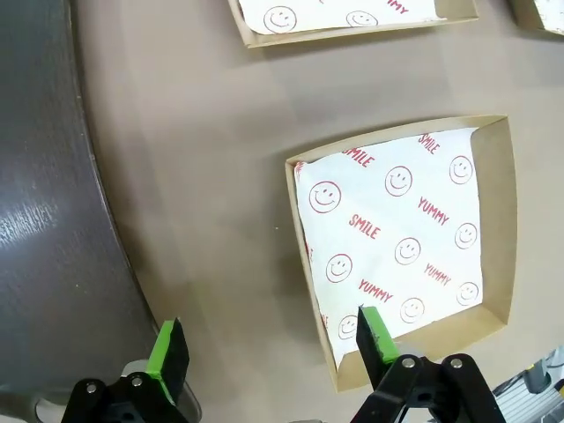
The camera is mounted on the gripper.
Of the large grey tray at (45, 221) and the surface at (515, 307), which has the smaller depth? Tell me briefly.
The large grey tray at (45, 221), I think.
Tell me how far into the scene the surface at (399, 122) sits, measured from the camera. Answer in cm. Tell me briefly.
It's 16.9 cm away.
The surface at (357, 407) further away than the surface at (493, 82)? (Y/N)
Y.
From the large grey tray at (45, 221), how far is the surface at (386, 166), in cm? Tell me briefly.
My estimate is 21.1 cm.
What distance is the surface at (375, 289) from the camera at, in cm? Tell me briefly.
Maybe 19.3 cm.
Guess how far the surface at (51, 43) is from the lens. Answer in cm. Tell me briefly.
Its depth is about 13.7 cm.
